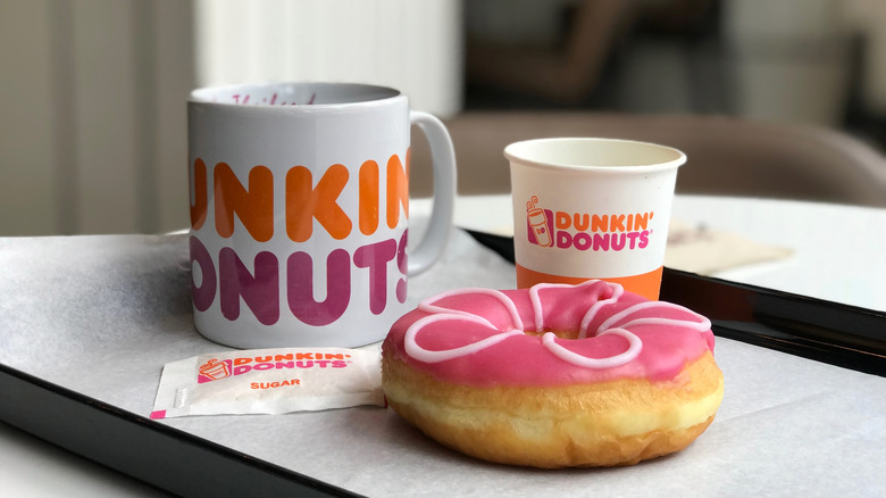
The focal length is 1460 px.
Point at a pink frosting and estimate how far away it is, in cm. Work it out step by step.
Pixel: (541, 354)
Edge pixels: (386, 338), (711, 335)
Size in the image = sqrt((711 - 386)^2 + (338 - 335)^2) = 325 px
Actual size ≈ 9.6 cm
Depth = focal length * actual size / size in the image = 1460 * 9.6 / 325 = 43.1 cm
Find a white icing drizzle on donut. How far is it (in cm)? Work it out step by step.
Pixel: (538, 325)
Edge pixels: (407, 330), (709, 323)
Size in the image = sqrt((709 - 407)^2 + (330 - 323)^2) = 302 px
Actual size ≈ 8.9 cm
Depth = focal length * actual size / size in the image = 1460 * 8.9 / 302 = 43.0 cm
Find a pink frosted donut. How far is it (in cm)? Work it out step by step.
Pixel: (552, 373)
Edge pixels: (382, 366), (722, 383)
Size in the image = sqrt((722 - 382)^2 + (383 - 366)^2) = 340 px
Actual size ≈ 9.8 cm
Depth = focal length * actual size / size in the image = 1460 * 9.8 / 340 = 42.1 cm
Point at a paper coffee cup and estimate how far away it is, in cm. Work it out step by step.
Pixel: (591, 210)
Edge pixels: (513, 204), (668, 217)
Size in the image = sqrt((668 - 513)^2 + (217 - 204)^2) = 156 px
Actual size ≈ 5.4 cm
Depth = focal length * actual size / size in the image = 1460 * 5.4 / 156 = 50.5 cm
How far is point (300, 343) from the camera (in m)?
0.504
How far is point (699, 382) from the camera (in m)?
0.422
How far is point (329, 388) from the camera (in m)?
0.464
